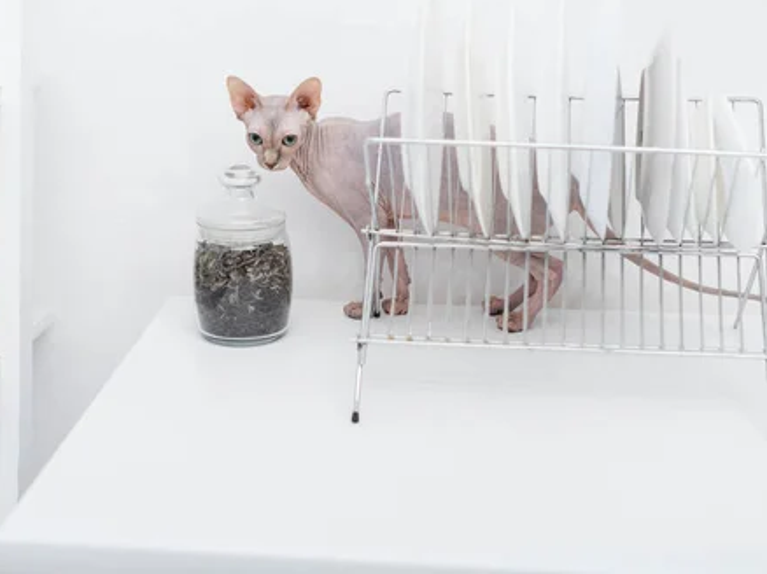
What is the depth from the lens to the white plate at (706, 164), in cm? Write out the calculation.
Opposite edges: (705, 96), (707, 235)
Physical size across the view ≈ 13.9 cm
Apparent size = √((707 - 705)² + (235 - 96)²) = 139 px
Focal length ≈ 1270 px
Depth = focal length × physical size / apparent size = 1270 × 13.9 / 139 = 127.0 cm
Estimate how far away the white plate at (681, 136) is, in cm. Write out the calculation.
Opposite edges: (681, 60), (677, 240)
Physical size across the view ≈ 17.4 cm
Apparent size = √((681 - 677)² + (240 - 60)²) = 180 px
Depth = focal length × physical size / apparent size = 1270 × 17.4 / 180 = 122.8 cm
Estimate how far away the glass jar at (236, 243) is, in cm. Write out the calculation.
Opposite edges: (243, 164), (242, 345)
Physical size across the view ≈ 20.0 cm
Apparent size = √((243 - 242)² + (345 - 164)²) = 181 px
Depth = focal length × physical size / apparent size = 1270 × 20.0 / 181 = 140.3 cm
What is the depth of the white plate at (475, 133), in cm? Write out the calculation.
Opposite edges: (467, 6), (482, 235)
Physical size across the view ≈ 22.7 cm
Apparent size = √((482 - 467)² + (235 - 6)²) = 229 px
Depth = focal length × physical size / apparent size = 1270 × 22.7 / 229 = 125.9 cm
